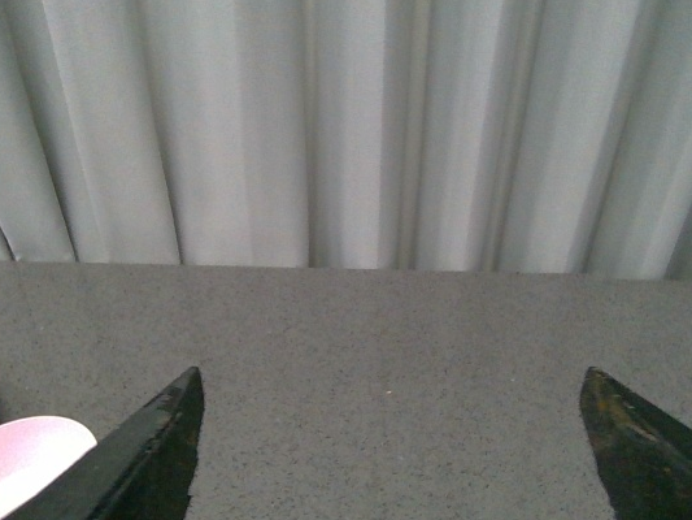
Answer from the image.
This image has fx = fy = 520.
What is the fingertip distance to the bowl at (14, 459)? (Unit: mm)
roughly 423mm

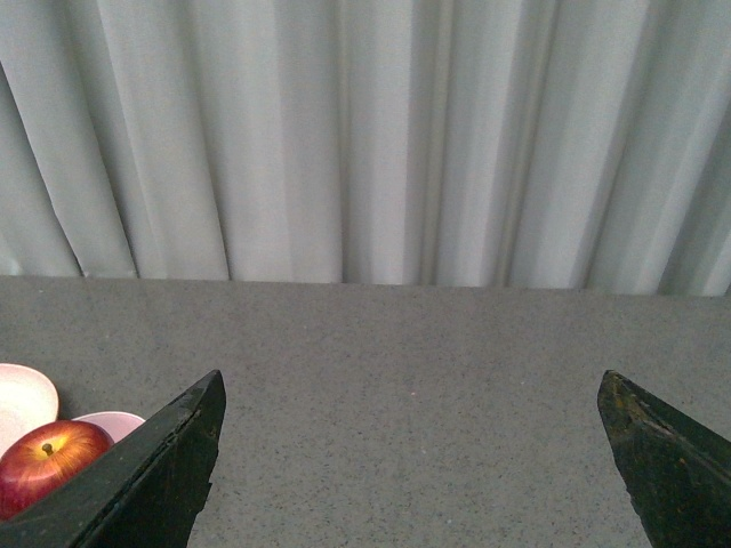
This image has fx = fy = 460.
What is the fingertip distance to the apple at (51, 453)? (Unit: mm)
roughly 346mm

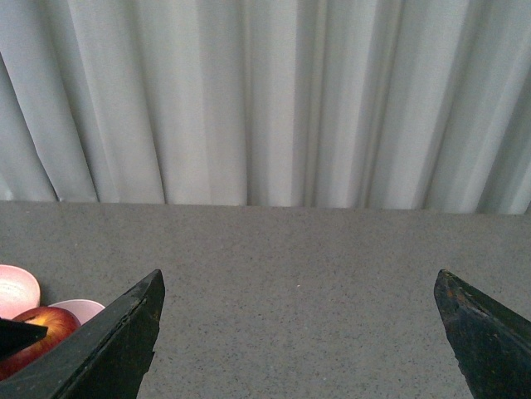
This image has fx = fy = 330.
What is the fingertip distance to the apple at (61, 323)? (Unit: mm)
roughly 330mm

